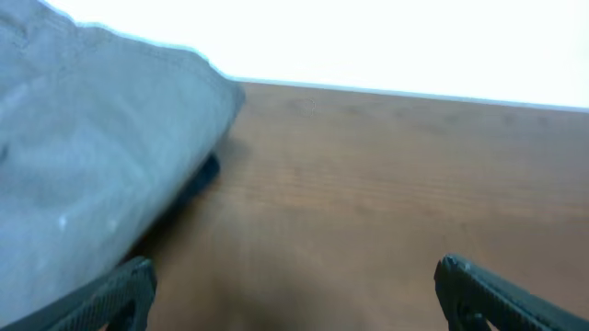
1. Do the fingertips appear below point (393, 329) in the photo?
No
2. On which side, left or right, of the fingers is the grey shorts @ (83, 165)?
Left
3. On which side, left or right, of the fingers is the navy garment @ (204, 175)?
Left
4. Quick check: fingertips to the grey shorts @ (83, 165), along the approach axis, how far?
9.2cm
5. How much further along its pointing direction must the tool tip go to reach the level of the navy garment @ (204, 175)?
24.2cm
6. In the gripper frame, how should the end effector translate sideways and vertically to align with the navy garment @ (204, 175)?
Left 11.0cm, then down 9.3cm
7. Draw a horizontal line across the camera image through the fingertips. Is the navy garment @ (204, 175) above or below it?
Above
